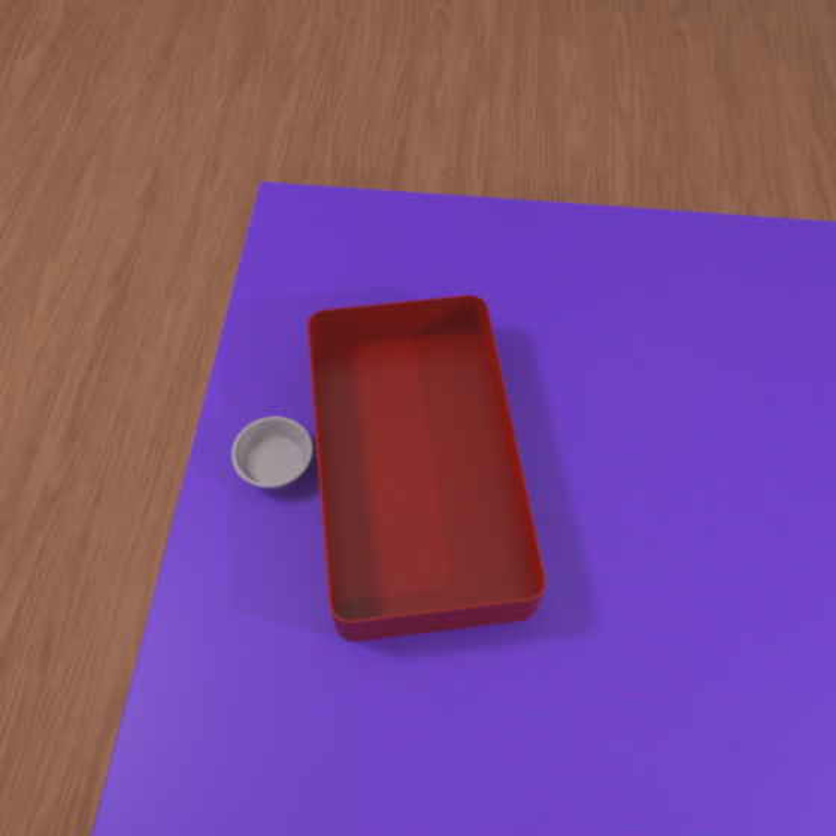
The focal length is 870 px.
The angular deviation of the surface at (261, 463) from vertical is 90°.
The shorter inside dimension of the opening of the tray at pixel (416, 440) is 196 mm.
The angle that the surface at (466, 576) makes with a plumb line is 90°.
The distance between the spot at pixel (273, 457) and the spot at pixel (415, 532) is 173 mm.
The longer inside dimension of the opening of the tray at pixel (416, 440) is 352 mm.
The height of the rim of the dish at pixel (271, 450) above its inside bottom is 22 mm.
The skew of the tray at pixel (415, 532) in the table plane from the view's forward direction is 7°.
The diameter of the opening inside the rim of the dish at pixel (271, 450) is 76 mm.
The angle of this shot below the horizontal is 59°.
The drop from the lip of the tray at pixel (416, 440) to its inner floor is 58 mm.
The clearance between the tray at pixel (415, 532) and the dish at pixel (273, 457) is 7 mm.
